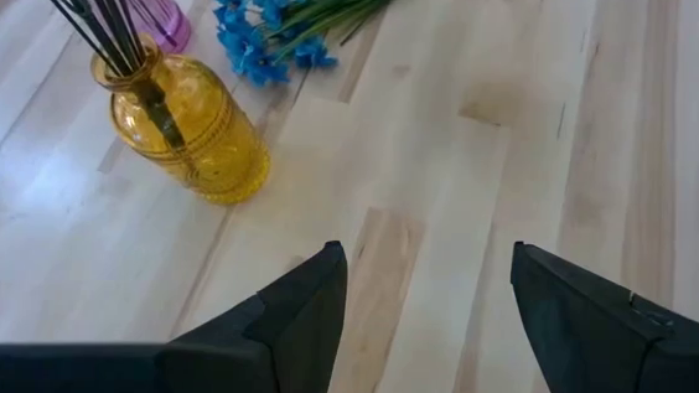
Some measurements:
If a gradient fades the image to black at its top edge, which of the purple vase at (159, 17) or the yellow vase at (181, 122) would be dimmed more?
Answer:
The purple vase.
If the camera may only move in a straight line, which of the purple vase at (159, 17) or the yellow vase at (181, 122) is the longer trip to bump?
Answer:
The purple vase.
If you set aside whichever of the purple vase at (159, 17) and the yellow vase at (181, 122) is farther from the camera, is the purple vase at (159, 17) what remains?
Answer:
No.
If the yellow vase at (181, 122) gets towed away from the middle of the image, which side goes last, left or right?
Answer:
Right.
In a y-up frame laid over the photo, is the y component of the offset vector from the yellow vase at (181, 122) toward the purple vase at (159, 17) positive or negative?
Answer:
Positive.
